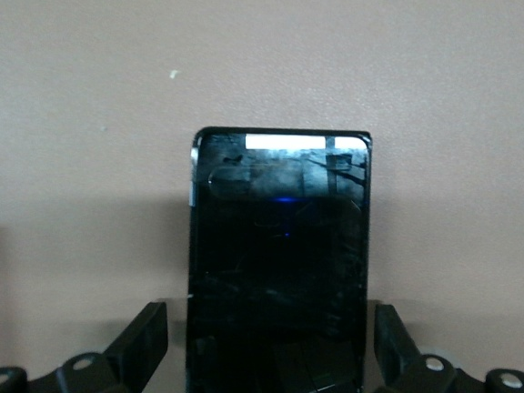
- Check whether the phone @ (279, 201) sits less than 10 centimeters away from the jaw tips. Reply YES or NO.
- YES
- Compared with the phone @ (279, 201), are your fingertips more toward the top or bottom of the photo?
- bottom
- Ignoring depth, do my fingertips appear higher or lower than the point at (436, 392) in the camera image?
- higher
